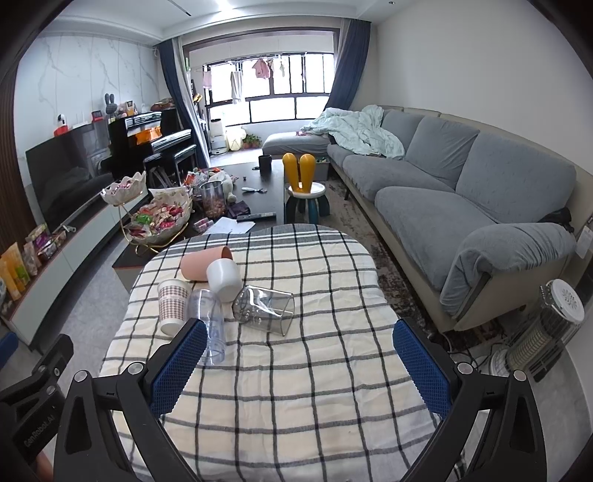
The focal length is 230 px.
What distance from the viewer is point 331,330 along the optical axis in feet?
1.21

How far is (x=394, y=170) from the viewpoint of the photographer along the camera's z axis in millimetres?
1326

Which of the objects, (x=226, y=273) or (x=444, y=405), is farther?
(x=226, y=273)

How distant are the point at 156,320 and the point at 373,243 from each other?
128.1cm

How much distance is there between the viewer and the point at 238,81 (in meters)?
3.16

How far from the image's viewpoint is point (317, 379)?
298mm

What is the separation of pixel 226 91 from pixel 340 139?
121.07 inches

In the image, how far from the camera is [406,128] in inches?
67.77

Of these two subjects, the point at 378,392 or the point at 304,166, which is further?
the point at 304,166

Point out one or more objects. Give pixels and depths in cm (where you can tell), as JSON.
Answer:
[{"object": "grey sofa", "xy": [463, 193], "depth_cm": 107.5}, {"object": "heater", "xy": [549, 326]}]

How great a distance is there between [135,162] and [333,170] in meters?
2.17

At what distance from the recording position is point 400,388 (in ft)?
0.89

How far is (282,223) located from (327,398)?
0.65 meters

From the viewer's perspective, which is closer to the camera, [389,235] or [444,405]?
[444,405]

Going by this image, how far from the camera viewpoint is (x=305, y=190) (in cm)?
143.4

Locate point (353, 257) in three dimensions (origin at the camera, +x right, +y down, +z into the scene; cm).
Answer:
(12.2, 0.5, 51.6)

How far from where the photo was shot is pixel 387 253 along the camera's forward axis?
1.31m

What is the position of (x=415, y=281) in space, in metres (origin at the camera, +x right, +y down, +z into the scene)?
(0.473, 0.109, 0.850)
